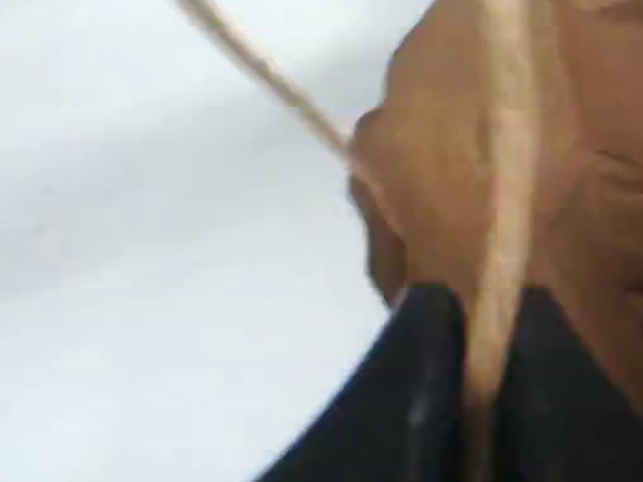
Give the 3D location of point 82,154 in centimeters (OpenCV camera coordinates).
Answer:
(-14.6, -5.5, 73.2)

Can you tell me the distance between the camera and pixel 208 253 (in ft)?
2.03

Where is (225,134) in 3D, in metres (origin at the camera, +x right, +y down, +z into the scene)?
(-0.057, -0.065, 0.700)

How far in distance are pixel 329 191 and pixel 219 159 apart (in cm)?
8.7

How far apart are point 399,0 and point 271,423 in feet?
1.12

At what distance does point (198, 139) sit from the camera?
0.70 metres

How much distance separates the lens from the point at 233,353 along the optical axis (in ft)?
1.83

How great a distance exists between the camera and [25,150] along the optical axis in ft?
2.48

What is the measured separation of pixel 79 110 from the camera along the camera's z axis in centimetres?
77.3

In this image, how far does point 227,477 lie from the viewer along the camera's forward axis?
0.50 meters

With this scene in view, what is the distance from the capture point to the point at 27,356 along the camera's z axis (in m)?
0.60

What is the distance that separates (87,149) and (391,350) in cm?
65.5

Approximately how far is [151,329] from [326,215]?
10.3 cm

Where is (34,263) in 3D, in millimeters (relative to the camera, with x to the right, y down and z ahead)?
(-155, 10, 660)

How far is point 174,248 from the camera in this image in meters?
0.63

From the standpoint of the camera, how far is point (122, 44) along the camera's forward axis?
0.83m
